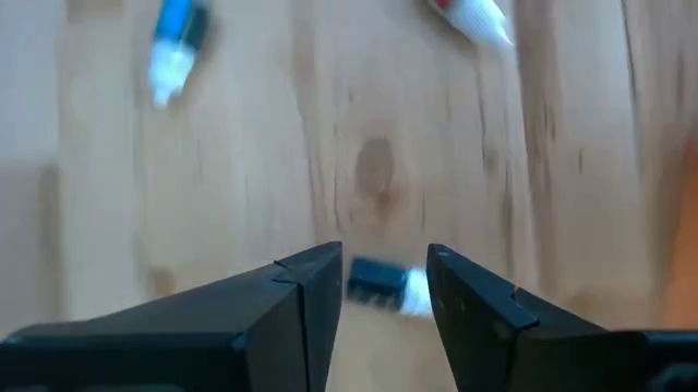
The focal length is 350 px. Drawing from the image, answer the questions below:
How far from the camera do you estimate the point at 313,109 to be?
0.531 feet

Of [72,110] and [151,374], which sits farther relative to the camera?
[72,110]

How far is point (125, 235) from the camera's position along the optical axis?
0.17 metres

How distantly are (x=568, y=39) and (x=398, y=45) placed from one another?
7.2cm

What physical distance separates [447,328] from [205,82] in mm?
152

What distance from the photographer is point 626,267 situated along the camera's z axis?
0.14 meters

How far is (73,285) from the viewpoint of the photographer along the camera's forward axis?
17.2cm

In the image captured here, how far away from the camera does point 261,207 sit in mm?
163

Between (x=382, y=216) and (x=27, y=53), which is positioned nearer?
(x=382, y=216)

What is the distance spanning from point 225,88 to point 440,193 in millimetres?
111

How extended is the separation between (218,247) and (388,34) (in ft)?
0.41

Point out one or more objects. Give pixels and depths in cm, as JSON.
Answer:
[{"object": "white cap", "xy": [417, 293], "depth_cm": 15.2}]

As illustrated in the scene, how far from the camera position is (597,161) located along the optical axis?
147mm

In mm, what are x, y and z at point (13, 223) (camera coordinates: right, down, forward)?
(-173, 14, 177)

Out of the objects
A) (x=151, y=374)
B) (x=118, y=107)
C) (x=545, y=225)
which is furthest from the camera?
(x=118, y=107)

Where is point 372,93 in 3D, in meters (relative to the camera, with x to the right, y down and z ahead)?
(0.007, -0.047, 0.159)

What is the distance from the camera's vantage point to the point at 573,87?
149 millimetres

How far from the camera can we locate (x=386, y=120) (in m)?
0.16
